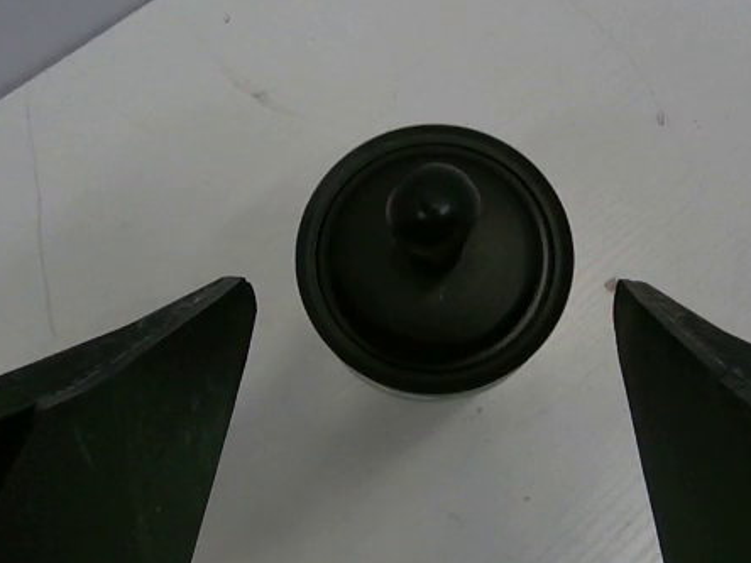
What's the camera depth reading for the squat condiment bottle?
a: 12 cm b: 8 cm

a: 12 cm

How broad is the squat condiment bottle?
a: 6 cm b: 3 cm

a: 6 cm

